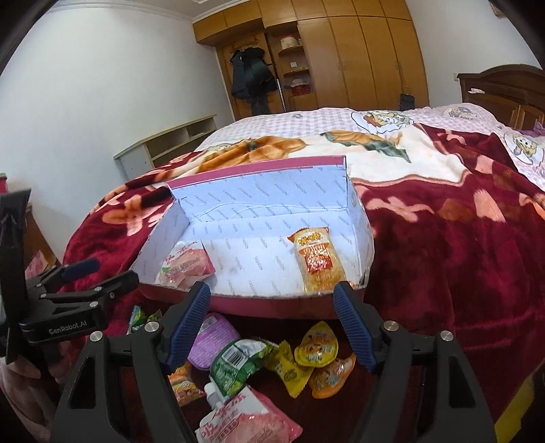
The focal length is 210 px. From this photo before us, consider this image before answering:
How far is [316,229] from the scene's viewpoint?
240 millimetres

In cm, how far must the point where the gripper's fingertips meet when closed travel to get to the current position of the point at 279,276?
10.2

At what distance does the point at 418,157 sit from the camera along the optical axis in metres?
0.434

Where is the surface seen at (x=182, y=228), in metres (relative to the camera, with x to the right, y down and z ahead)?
(-0.158, 0.000, 0.343)

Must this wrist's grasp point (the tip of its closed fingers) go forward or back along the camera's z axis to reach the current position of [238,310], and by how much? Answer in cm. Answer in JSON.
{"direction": "forward", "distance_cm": 6.2}

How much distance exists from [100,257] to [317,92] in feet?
9.319

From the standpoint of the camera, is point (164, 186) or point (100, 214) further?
point (164, 186)

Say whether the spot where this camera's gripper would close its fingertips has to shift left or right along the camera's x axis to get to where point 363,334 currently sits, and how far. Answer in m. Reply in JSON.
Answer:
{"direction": "right", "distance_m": 0.034}

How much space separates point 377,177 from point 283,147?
35.3 centimetres

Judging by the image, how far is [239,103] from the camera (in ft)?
10.038

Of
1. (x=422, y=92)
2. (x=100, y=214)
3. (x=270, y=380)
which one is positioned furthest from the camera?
(x=422, y=92)

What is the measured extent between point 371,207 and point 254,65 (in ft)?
10.596

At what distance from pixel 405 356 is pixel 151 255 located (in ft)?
1.025

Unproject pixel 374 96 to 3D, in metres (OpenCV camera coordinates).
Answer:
(1.320, -1.712, 2.096)

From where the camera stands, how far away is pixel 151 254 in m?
0.270

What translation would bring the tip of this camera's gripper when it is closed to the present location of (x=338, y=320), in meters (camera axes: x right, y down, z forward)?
(0.062, 0.051, 0.052)

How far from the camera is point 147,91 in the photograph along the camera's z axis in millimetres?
1469

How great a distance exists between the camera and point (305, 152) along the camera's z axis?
22.75 inches

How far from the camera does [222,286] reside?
23.7cm

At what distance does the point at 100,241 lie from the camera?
1.138ft

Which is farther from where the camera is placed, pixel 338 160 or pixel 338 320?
pixel 338 160

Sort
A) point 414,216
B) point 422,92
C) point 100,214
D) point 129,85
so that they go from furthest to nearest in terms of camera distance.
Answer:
point 422,92
point 129,85
point 100,214
point 414,216

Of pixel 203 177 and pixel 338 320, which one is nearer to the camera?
pixel 338 320

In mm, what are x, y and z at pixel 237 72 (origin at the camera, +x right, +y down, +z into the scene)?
(-559, -2432, 2576)

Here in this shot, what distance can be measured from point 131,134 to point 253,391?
2005 millimetres

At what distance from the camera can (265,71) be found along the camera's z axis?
2.474 meters

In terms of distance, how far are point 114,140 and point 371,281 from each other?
6.250ft
